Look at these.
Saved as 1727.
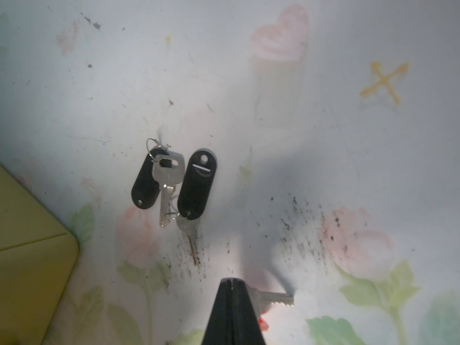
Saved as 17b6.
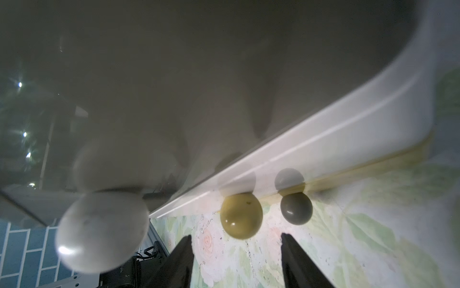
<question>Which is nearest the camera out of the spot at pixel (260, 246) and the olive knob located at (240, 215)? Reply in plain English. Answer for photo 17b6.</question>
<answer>Out of the spot at pixel (260, 246) and the olive knob located at (240, 215), closest to the camera is the olive knob located at (240, 215).</answer>
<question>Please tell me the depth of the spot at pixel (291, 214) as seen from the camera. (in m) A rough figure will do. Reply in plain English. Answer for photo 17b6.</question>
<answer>Relative to the camera, the spot at pixel (291, 214) sits at a depth of 0.15 m.</answer>
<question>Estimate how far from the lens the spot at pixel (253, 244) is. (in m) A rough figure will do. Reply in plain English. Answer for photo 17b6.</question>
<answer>Looking through the camera, the spot at pixel (253, 244) is about 0.23 m away.</answer>
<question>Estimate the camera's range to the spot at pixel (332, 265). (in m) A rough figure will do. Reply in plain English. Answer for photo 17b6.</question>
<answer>The camera sees the spot at pixel (332, 265) at a depth of 0.16 m.</answer>
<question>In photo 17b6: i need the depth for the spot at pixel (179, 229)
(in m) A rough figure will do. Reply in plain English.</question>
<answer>The camera sees the spot at pixel (179, 229) at a depth of 0.43 m.</answer>
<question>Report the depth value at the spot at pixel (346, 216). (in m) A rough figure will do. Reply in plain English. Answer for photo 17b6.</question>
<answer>The range from the camera to the spot at pixel (346, 216) is 0.15 m.</answer>
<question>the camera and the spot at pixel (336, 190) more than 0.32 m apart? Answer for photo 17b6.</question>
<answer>no</answer>
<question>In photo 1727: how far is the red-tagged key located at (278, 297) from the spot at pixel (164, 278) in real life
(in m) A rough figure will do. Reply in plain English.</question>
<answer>Measured point to point, the spot at pixel (164, 278) and the red-tagged key located at (278, 297) are 0.09 m apart.</answer>
